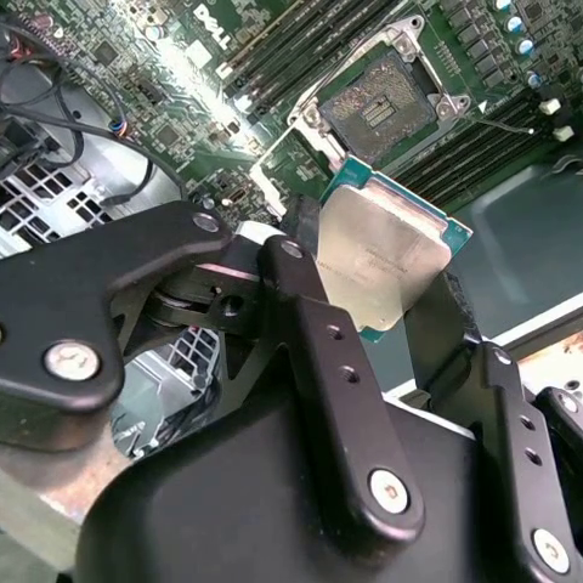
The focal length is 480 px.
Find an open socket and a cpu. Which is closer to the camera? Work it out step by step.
Open socket: at (377, 108), depth ~ 30.7 cm
Cpu: at (380, 260), depth ~ 15.0 cm
Comparison: 15.0 < 30.7
Answer: cpu
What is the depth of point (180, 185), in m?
0.33
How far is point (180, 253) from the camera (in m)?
0.09
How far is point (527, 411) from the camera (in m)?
0.10
